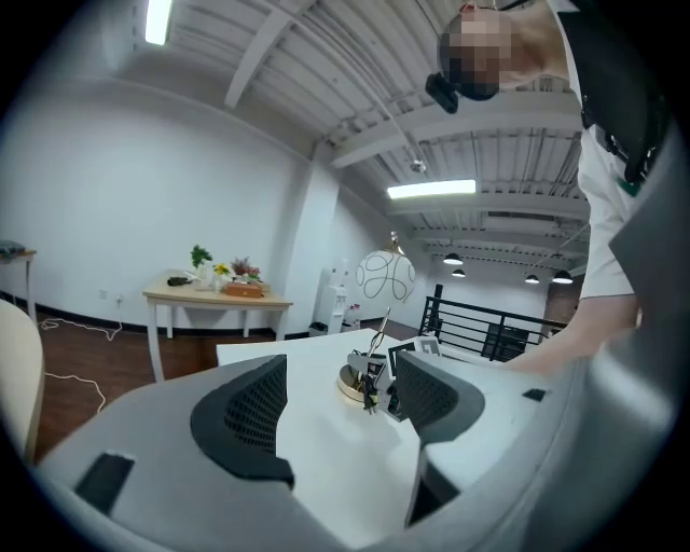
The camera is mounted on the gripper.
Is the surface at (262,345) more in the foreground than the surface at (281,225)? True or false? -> true
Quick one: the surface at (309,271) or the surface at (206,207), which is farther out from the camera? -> surface at (309,271)
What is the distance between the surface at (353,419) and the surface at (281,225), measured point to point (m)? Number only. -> 2.32
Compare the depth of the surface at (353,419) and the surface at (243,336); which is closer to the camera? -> surface at (353,419)
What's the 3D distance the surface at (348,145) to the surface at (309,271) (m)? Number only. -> 1.96
